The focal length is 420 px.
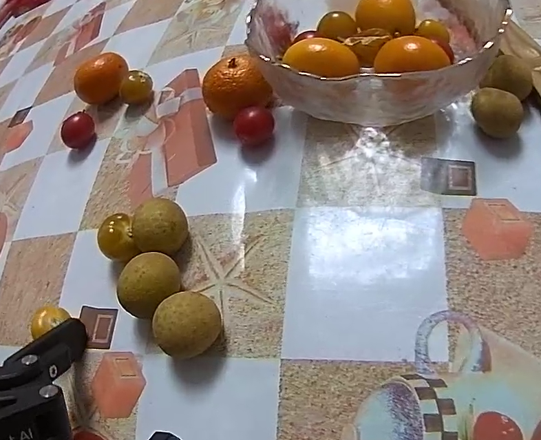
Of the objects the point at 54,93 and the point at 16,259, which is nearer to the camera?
the point at 16,259

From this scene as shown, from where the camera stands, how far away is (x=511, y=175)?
0.168 meters

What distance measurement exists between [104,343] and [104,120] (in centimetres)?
15.6

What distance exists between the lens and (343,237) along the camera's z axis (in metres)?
0.174

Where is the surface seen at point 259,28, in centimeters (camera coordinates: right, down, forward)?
(-1.0, -10.1, 20.7)

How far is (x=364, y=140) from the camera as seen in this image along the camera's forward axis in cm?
19.8

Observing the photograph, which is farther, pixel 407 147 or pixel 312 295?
pixel 407 147

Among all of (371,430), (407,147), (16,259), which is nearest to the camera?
(371,430)

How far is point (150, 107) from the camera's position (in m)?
0.259

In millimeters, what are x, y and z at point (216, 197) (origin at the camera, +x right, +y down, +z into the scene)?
(-26, -11, 204)

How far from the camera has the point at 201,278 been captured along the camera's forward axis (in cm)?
18.3

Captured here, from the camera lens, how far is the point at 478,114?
0.175 metres

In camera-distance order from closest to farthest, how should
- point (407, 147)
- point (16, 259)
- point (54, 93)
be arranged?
point (407, 147) < point (16, 259) < point (54, 93)

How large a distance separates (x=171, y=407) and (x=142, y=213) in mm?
83

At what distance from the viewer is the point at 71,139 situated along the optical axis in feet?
0.825

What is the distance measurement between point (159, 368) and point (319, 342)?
0.070m

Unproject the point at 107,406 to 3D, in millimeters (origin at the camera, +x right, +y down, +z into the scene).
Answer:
(-77, 77, 167)

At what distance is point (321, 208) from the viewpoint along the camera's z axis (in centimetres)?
18.3

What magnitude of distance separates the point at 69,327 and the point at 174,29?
0.237m

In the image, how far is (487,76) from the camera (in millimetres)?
179

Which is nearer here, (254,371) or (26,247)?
(254,371)

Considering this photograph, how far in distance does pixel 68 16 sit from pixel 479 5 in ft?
1.438

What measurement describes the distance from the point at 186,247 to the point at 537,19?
258mm
